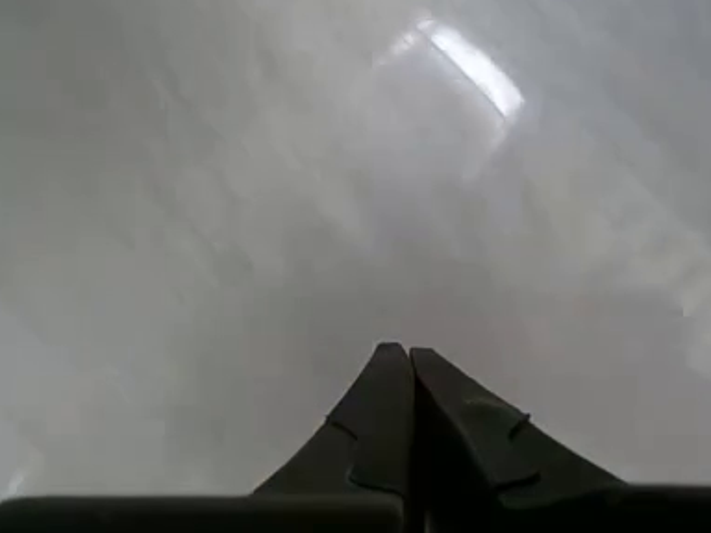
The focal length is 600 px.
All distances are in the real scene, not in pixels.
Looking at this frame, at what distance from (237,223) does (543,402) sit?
0.253ft

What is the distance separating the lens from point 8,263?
0.447ft

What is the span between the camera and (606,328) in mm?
125

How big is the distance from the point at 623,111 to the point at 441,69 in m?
0.039

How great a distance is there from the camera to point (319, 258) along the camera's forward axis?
0.426 feet

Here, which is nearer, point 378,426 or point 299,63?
point 378,426

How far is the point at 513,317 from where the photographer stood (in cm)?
12.7

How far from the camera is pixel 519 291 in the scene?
0.127m

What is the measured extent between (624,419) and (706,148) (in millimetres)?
59

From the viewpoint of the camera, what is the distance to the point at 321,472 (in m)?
0.061

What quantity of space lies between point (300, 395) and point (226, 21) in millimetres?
84

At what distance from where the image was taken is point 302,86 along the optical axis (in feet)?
0.420

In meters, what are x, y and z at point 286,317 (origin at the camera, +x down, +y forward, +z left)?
(0.011, 0.131, 0.015)

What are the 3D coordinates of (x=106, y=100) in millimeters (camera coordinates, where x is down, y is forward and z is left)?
(-37, 132, 56)

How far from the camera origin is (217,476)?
0.135 metres

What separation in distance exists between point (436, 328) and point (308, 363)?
2.9cm

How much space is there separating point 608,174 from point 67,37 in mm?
122

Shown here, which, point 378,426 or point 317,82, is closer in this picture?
point 378,426

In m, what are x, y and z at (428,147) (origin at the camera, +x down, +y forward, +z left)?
(-0.025, 0.127, -0.016)

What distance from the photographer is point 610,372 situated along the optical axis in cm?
12.6
